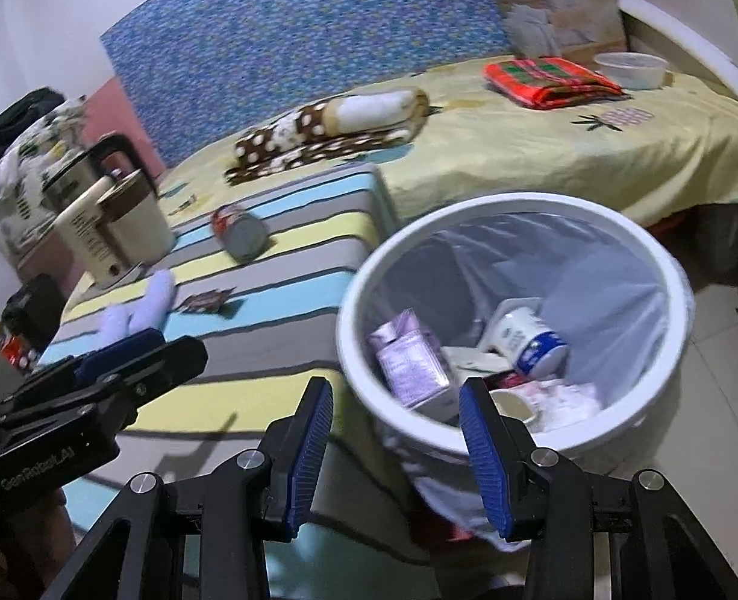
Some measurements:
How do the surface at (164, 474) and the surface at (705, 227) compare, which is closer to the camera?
The surface at (164, 474).
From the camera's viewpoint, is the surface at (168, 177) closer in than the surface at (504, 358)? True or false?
False.
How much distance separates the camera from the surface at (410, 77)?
Around 123.6 cm.
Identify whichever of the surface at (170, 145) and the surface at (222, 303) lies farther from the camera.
The surface at (170, 145).
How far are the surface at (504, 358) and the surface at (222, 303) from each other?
Around 26.2 cm.
